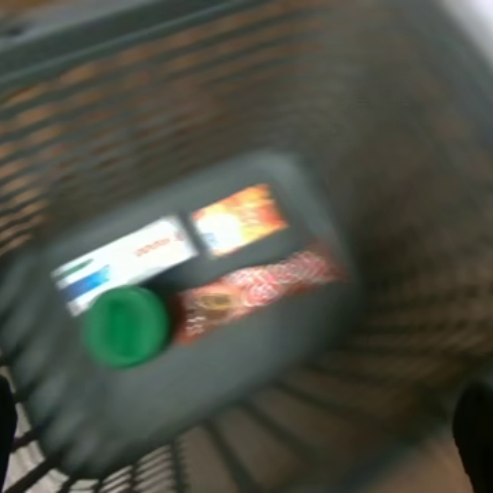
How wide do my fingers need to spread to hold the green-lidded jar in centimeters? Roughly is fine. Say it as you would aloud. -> Seven centimetres
